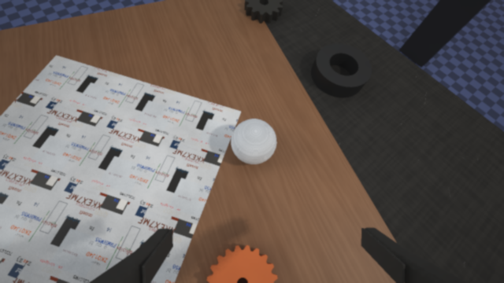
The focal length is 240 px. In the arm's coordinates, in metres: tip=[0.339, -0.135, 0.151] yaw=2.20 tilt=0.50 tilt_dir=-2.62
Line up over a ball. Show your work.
Ball: at (253, 141)
Going straight down, the gripper lands at: (254, 242)
Error right in the image ≈ -0.003 m
Error up in the image ≈ 0.073 m
Image right, in the arm's axes = (cos(yaw), sin(yaw)) = (cos(2.20), sin(2.20)) = (-0.589, 0.808)
Image up, in the arm's axes = (-sin(yaw), cos(yaw)) = (-0.808, -0.589)
Move = error right × image right + error up × image up = -0.003 × (-0.589, 0.808) + 0.073 × (-0.808, -0.589) = (-0.057, -0.045) m
Target = tip + move = (0.339, -0.135) + (-0.057, -0.045) = (0.282, -0.180) m
Distance to move = √((-0.057)² + (-0.045)²) = 0.073 m
Already lined up (within 0.02 m)? 0.073 ≥ 0.02, so no
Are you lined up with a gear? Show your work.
Gear: at (264, 9)
Going straight down, the gripper lands at: (254, 242)
Error right in the image ≈ 0.014 m
Error up in the image ≈ 0.266 m
Image right, in the arm's axes = (cos(yaw), sin(yaw)) = (cos(2.20), sin(2.20)) = (-0.589, 0.808)
Image up, in the arm's axes = (-sin(yaw), cos(yaw)) = (-0.808, -0.589)
Move = error right × image right + error up × image up = 0.014 × (-0.589, 0.808) + 0.266 × (-0.808, -0.589) = (-0.223, -0.145) m
Target = tip + move = (0.339, -0.135) + (-0.223, -0.145) = (0.116, -0.280) m
Distance to move = √((-0.223)² + (-0.145)²) = 0.266 m
Lined up (within 0.02 m)? 0.266 ≥ 0.02, so no
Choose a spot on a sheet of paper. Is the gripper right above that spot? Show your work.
Sheet of paper: at (101, 172)
Going straight down, the gripper lands at: (254, 242)
Error right in the image ≈ -0.132 m
Error up in the image ≈ 0.057 m
Image right, in the arm's axes = (cos(yaw), sin(yaw)) = (cos(2.20), sin(2.20)) = (-0.589, 0.808)
Image up, in the arm's axes = (-sin(yaw), cos(yaw)) = (-0.808, -0.589)
Move = error right × image right + error up × image up = -0.132 × (-0.589, 0.808) + 0.057 × (-0.808, -0.589) = (0.032, -0.140) m
Target = tip + move = (0.339, -0.135) + (0.032, -0.140) = (0.371, -0.275) m
Distance to move = √(0.032² + (-0.140)²) = 0.144 m
Lined up (within 0.02 m)? 0.144 ≥ 0.02, so no
